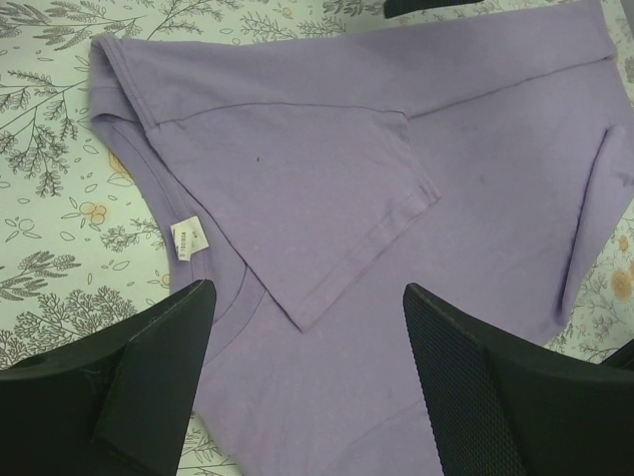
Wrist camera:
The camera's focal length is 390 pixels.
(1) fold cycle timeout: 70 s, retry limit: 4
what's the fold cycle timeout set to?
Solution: The fold cycle timeout is 70 s.
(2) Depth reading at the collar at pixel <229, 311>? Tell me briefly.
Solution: The camera is 29.0 centimetres from the collar at pixel <229, 311>.
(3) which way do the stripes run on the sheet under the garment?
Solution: The sheet has no stripes; it's printed with plants.
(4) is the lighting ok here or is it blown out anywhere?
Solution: Lighting is soft and fairly even, with nothing obviously blown out.
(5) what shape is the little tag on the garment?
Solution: It's roughly rectangular, close to square.
